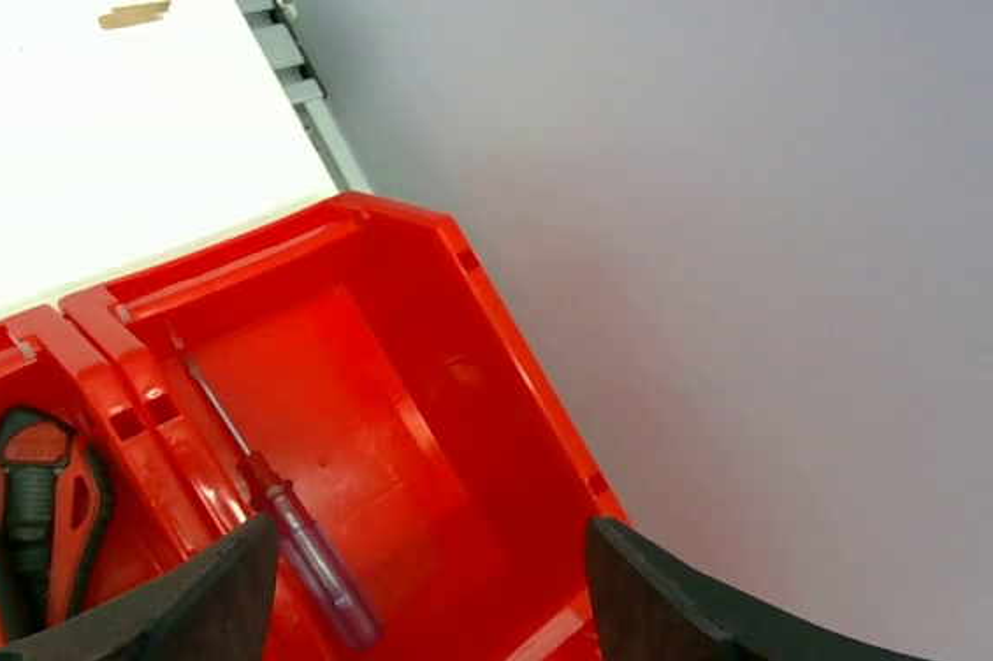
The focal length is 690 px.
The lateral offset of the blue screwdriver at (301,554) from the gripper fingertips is 4.9 centimetres left.
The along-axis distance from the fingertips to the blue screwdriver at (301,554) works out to 5.5 centimetres.
